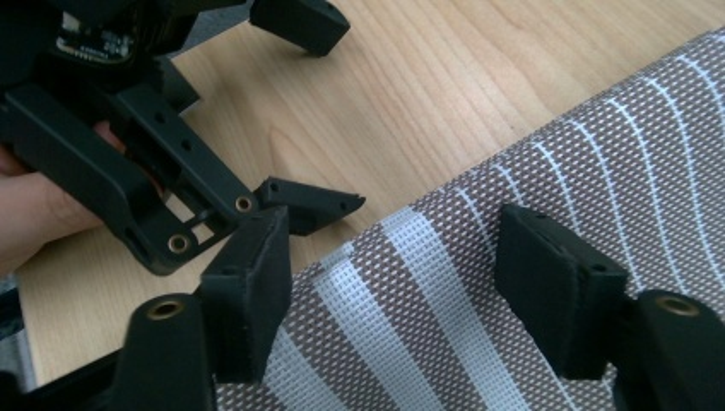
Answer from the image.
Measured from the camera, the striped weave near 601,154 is 118 mm away.
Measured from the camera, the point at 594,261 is 68 mm away.
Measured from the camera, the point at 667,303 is 63 mm away.
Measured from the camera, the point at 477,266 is 99 mm away.
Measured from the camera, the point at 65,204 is 119 mm away.
